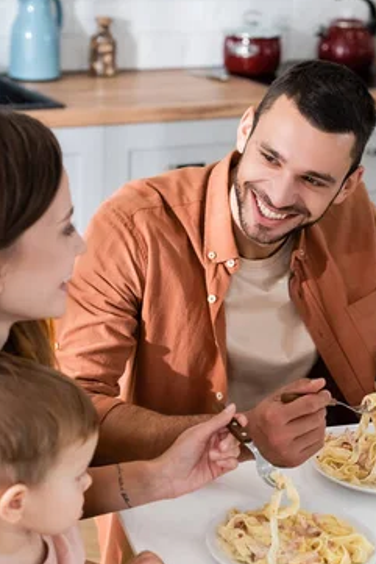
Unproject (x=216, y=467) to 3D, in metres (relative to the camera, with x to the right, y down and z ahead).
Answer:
(0.04, 0.25, 1.56)

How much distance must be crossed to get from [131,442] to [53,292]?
49 cm

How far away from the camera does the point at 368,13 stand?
13.9 feet

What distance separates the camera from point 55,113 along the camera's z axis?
315 cm

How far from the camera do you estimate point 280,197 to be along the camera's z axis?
1.88 metres

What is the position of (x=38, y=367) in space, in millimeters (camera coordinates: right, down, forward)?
(-155, 89, 1222)

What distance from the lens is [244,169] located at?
1938mm

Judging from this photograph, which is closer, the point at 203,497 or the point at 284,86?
the point at 203,497

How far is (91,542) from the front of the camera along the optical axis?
2968 millimetres

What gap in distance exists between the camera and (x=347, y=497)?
160 cm

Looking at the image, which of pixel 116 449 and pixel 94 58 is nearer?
pixel 116 449

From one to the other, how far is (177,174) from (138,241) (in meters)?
0.18

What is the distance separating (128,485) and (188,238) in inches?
22.0

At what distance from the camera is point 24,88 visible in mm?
3454

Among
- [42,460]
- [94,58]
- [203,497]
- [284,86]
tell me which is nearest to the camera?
[42,460]

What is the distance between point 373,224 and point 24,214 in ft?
3.31

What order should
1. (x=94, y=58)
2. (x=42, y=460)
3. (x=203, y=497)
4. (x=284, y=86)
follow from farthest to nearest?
(x=94, y=58) > (x=284, y=86) > (x=203, y=497) > (x=42, y=460)

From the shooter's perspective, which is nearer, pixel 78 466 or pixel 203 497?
pixel 78 466

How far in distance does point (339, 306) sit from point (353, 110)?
36cm

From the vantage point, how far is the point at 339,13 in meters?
4.16

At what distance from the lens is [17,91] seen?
3.49 metres

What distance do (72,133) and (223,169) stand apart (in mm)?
1266

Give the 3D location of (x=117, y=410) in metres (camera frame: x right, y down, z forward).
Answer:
(-0.11, 0.20, 1.80)
